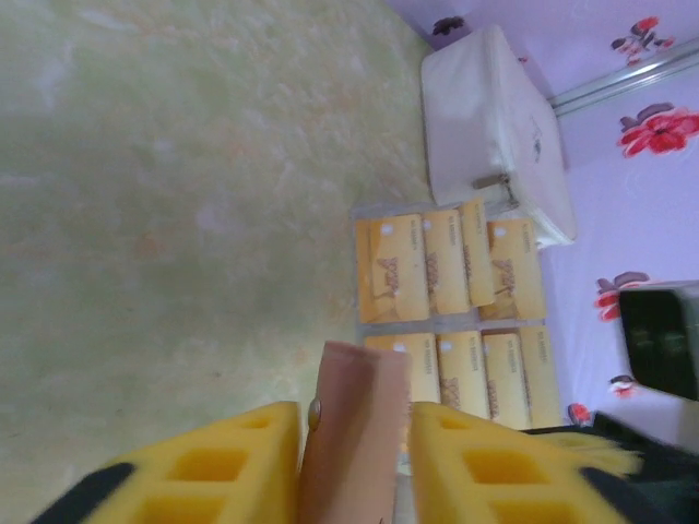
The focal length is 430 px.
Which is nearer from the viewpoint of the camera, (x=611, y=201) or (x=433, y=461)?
(x=433, y=461)

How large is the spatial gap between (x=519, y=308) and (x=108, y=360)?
0.295 m

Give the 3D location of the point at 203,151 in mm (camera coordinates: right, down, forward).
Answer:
(-89, -67, 260)

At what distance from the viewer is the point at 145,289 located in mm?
217

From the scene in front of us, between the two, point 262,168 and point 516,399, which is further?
point 516,399

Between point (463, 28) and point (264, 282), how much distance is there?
501 mm

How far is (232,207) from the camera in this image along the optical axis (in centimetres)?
26.8

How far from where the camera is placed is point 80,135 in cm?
20.6

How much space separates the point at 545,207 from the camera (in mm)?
507

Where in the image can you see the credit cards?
(448, 262)

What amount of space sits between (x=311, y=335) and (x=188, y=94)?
175 millimetres

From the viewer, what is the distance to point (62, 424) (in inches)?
7.03

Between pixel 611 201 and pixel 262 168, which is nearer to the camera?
pixel 262 168

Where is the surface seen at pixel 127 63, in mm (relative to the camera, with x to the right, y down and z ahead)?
(-121, -108, 232)

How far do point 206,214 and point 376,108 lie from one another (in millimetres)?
244

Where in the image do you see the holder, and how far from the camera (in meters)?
(350, 459), 0.085 meters

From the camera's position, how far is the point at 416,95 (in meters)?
0.510

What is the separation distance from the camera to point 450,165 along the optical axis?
469 millimetres

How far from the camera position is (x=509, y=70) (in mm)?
498
